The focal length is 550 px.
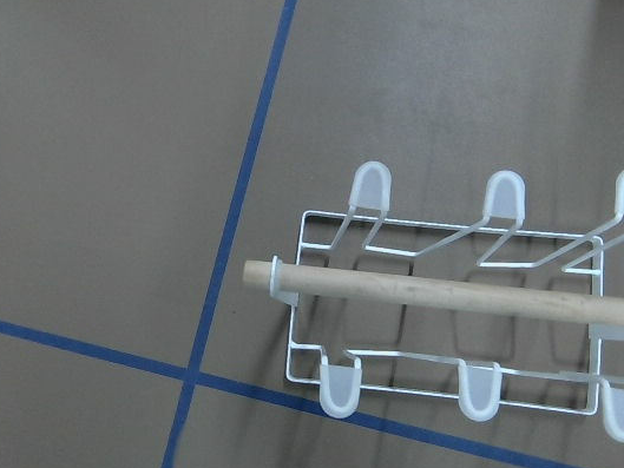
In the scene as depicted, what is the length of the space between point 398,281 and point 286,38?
0.941 ft

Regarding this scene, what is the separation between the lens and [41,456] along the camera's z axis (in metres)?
0.422

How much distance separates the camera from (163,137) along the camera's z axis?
1.504ft

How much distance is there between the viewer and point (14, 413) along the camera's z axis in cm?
42.9

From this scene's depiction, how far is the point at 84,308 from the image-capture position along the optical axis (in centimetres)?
44.0

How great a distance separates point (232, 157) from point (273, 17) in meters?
0.127

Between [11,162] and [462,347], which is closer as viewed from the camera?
[462,347]

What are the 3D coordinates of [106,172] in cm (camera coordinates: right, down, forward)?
(-17.2, -5.1, 45.7)

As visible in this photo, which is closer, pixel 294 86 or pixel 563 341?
pixel 563 341

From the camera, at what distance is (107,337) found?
0.436 m

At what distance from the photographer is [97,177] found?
0.457 metres

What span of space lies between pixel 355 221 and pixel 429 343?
11.1 centimetres

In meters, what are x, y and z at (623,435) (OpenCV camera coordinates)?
(0.146, 0.095, 0.255)

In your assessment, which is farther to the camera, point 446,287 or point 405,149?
point 405,149

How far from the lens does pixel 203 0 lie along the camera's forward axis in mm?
474

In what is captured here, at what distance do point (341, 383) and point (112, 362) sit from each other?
241 millimetres

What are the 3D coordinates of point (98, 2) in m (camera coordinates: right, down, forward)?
(-0.187, -0.203, 0.480)

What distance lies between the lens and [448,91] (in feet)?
1.473

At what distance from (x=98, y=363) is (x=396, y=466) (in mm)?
246

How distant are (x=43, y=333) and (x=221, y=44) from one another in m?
0.282

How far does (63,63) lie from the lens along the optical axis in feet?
1.556

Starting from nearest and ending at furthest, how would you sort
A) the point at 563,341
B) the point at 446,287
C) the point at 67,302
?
1. the point at 446,287
2. the point at 563,341
3. the point at 67,302

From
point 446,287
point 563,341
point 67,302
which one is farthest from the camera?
point 67,302
